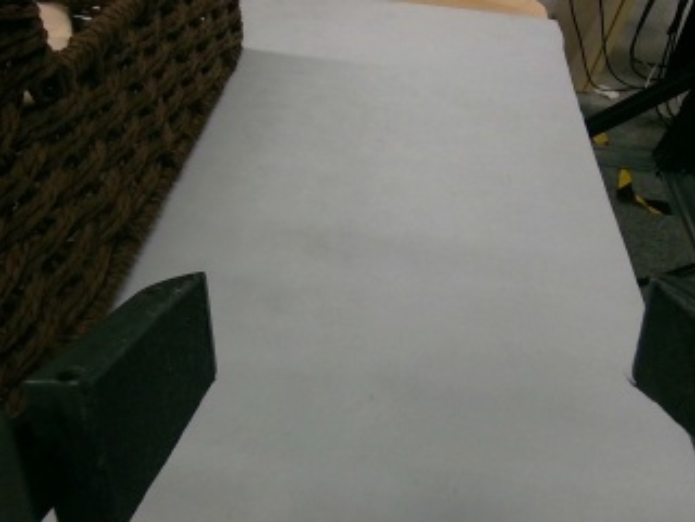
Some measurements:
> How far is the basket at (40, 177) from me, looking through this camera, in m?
0.155 metres.
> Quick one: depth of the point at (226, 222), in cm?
22.0 centimetres.
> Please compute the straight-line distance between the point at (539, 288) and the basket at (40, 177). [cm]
18.8 centimetres.
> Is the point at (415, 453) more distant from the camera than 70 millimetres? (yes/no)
Yes.
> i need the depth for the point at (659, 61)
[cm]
137.5 centimetres.
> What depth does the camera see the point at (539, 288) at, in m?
0.198 metres.
